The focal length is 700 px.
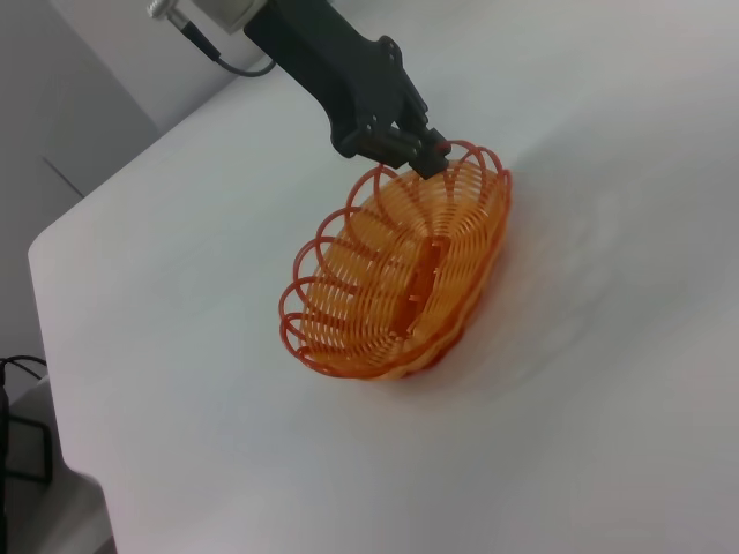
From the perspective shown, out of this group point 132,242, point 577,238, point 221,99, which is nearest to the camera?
point 577,238

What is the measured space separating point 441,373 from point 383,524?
0.279 feet

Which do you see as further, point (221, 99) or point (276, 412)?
point (221, 99)

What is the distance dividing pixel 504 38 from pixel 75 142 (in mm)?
657

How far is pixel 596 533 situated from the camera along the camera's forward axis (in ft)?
0.933

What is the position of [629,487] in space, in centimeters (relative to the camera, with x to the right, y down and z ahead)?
(10.4, 8.6, 29.0)

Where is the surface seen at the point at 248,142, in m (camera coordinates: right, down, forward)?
(-0.127, -0.135, 0.694)

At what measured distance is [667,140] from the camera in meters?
0.411

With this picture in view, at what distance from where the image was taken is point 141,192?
0.742 metres

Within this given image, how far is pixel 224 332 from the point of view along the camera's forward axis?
502 mm

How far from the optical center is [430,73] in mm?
604

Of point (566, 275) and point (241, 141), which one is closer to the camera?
point (566, 275)

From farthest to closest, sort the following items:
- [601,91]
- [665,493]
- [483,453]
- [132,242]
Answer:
[132,242], [601,91], [483,453], [665,493]

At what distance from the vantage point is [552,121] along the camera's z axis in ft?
1.561

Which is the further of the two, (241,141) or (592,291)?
(241,141)

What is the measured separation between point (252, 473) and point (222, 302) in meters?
0.166

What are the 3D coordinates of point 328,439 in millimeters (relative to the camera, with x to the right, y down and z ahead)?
(-27, 89, 387)

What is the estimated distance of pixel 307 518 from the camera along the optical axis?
1.176ft

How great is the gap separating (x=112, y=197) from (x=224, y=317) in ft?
1.100

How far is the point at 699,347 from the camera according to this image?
315 millimetres

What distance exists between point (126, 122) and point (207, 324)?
0.572 meters

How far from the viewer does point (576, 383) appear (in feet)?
1.093

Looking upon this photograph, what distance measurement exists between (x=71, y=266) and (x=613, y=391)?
570 mm
